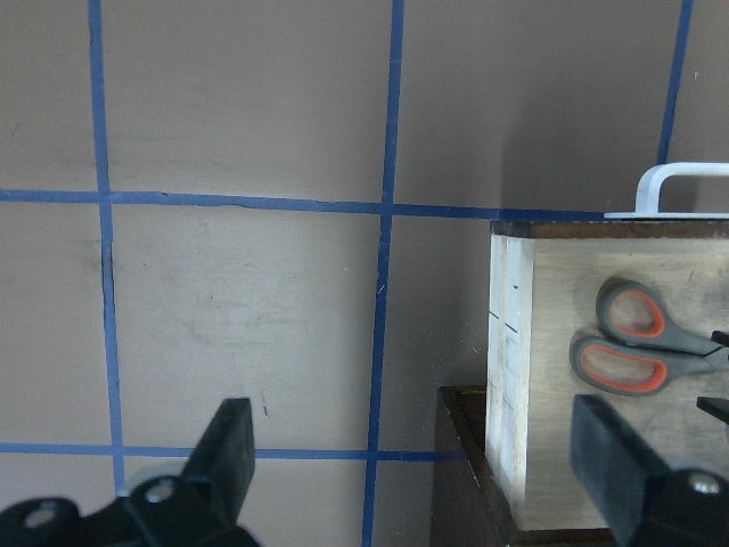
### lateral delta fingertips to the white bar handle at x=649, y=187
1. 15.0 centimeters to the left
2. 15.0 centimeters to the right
2

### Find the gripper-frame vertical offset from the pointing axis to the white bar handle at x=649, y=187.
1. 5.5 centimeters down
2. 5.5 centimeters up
2

